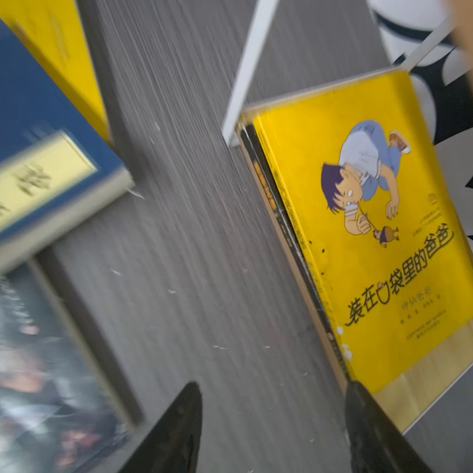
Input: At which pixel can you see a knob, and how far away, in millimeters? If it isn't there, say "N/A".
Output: N/A
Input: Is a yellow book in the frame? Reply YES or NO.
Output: YES
